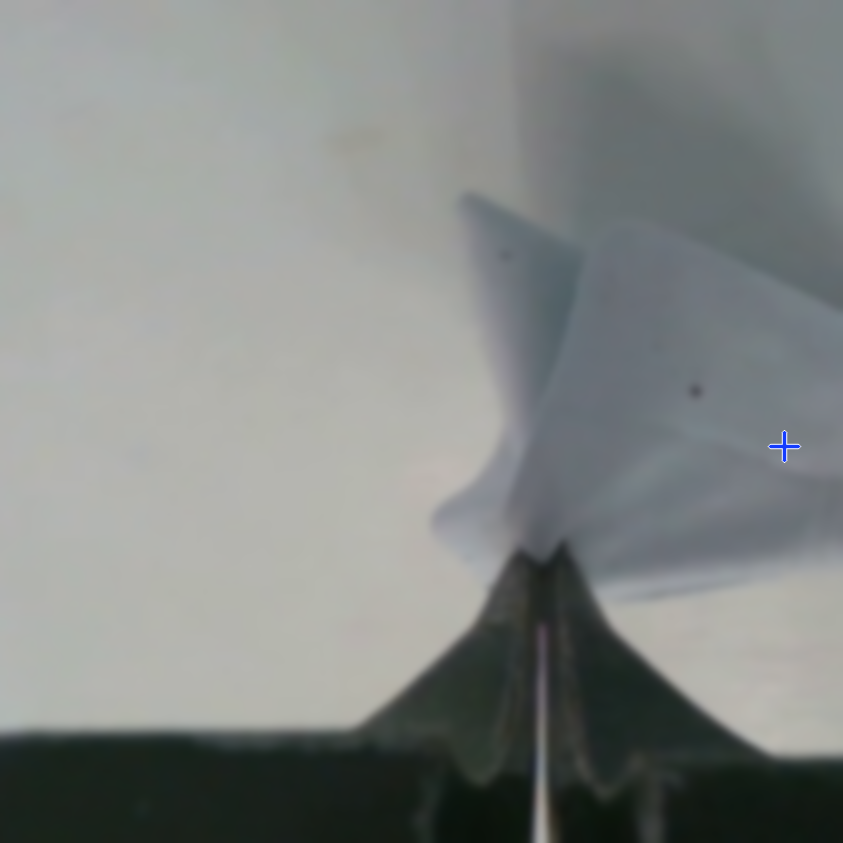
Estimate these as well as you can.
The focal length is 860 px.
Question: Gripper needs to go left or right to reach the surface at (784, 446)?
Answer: right

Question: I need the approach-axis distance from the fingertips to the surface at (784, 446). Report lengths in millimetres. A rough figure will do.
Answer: 35 millimeters

